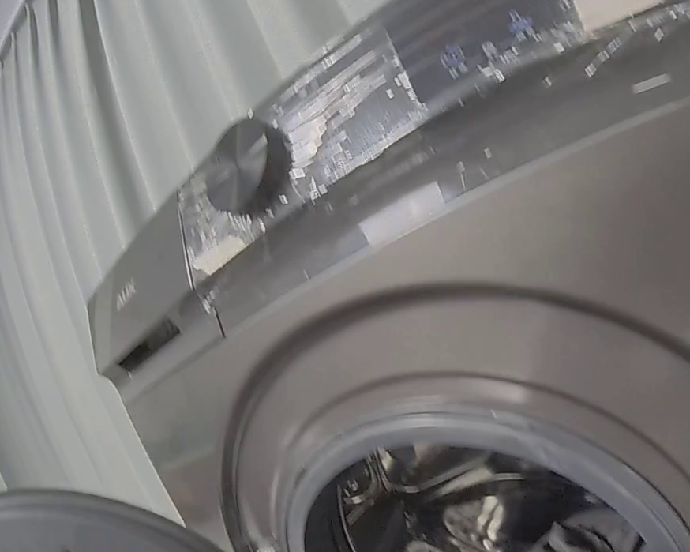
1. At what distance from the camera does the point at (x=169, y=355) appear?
~33.8 cm.
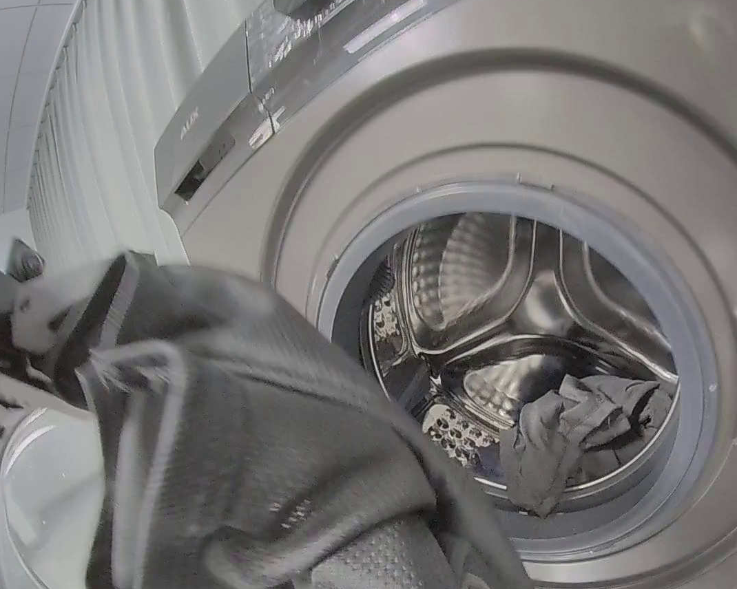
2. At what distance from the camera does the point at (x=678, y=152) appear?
~14.0 cm.
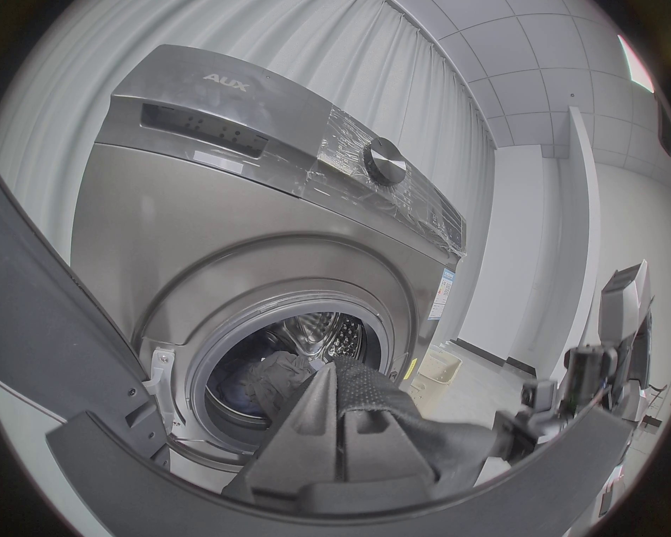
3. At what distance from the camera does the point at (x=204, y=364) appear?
~15.7 cm.
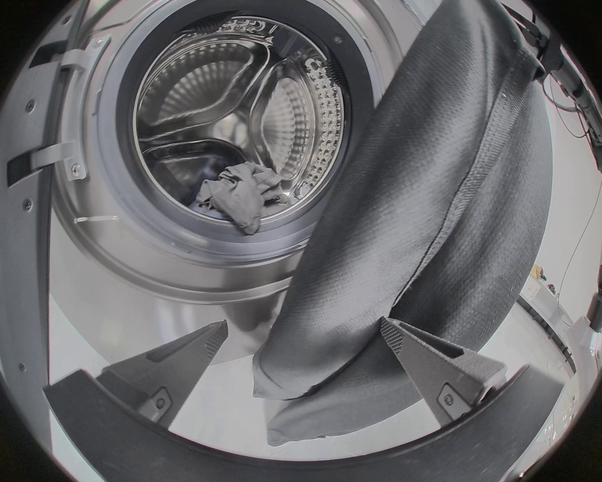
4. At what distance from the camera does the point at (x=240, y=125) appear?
~33.3 cm.
